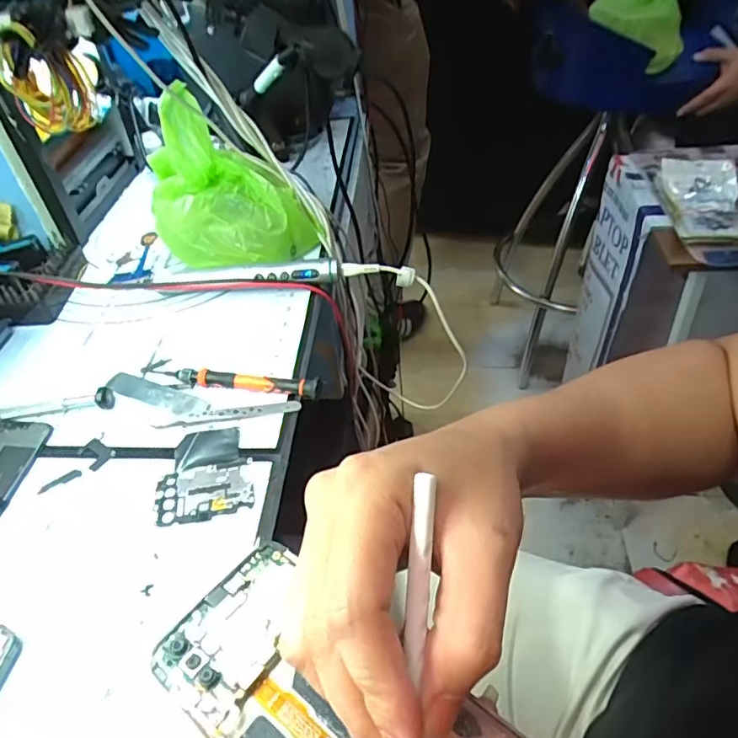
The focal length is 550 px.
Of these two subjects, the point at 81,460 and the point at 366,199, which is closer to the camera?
the point at 81,460

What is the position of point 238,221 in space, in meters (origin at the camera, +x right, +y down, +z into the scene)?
(-0.121, -0.137, 0.512)

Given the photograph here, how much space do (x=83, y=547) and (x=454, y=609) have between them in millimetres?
263

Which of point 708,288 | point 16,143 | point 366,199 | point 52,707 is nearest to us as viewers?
point 52,707

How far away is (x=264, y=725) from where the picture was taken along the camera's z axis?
0.208 meters

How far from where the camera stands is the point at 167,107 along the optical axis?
19.47 inches

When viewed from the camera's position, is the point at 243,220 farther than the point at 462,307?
No

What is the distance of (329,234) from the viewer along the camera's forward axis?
21.93 inches

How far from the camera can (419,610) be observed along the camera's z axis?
0.186m

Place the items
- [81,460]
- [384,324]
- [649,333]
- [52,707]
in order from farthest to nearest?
[649,333]
[384,324]
[81,460]
[52,707]

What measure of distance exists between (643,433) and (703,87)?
92.8 centimetres

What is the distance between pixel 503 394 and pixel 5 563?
1.250 metres

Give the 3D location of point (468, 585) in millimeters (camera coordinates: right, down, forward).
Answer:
(33, 72, 184)

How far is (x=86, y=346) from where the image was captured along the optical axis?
1.581 ft

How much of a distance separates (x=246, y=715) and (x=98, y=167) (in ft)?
2.079

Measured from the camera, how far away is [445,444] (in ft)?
0.721

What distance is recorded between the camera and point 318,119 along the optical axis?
0.699 m

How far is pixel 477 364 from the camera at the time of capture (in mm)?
1450

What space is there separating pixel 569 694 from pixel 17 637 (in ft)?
1.293

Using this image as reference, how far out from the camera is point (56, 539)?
1.144ft

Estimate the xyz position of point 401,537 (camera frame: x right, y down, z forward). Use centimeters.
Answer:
(1.1, 5.7, 18.7)

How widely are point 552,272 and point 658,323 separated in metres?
0.615

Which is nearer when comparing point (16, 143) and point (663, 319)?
point (16, 143)
